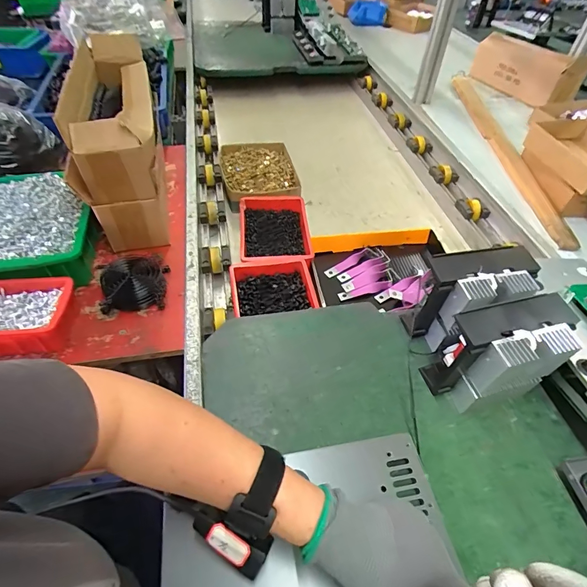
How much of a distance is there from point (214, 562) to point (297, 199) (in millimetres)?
627

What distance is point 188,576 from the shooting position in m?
0.326

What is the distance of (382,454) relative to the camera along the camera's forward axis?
0.406 meters

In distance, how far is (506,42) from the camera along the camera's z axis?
113.8cm

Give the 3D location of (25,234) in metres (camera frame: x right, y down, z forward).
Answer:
(-0.397, -0.088, 0.553)

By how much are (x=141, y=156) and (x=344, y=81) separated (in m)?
0.979

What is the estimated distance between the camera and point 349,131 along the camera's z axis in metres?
1.121

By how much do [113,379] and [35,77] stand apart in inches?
46.88

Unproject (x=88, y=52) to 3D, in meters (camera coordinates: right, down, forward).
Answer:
(-0.375, -0.440, 0.682)

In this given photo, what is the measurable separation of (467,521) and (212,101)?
115.4cm

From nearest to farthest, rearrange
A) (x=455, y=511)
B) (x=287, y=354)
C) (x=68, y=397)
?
(x=68, y=397) → (x=455, y=511) → (x=287, y=354)

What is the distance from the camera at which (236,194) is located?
2.644 ft

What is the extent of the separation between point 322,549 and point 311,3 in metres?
1.753

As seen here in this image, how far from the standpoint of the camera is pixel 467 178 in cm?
90.9

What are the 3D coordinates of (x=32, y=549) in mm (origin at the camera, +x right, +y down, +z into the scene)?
(-153, 149, 218)

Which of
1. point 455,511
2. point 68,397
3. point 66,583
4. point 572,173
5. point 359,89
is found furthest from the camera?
point 359,89

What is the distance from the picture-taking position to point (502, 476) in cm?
41.0

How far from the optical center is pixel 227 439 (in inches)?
12.29

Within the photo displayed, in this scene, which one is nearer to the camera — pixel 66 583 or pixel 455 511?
pixel 66 583

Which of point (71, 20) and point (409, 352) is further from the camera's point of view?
point (71, 20)

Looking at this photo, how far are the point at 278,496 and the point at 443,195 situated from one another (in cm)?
78.4

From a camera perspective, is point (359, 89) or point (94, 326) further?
point (359, 89)

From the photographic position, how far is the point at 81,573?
0.772 feet
